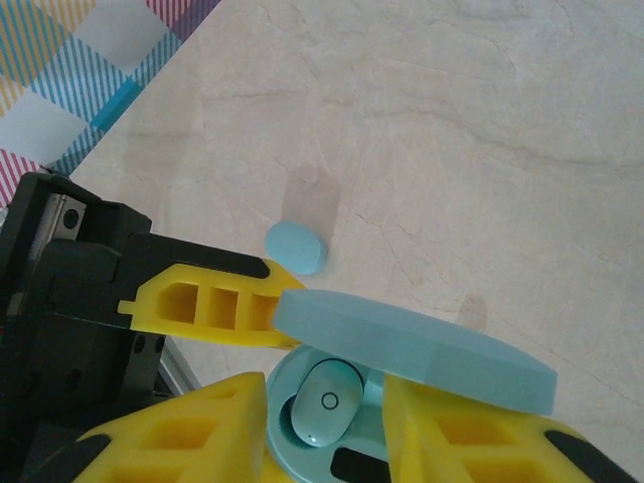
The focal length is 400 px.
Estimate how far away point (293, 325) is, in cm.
8.1
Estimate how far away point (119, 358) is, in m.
0.13
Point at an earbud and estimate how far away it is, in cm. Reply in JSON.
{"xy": [329, 394], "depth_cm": 9.8}
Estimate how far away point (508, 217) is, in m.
0.33
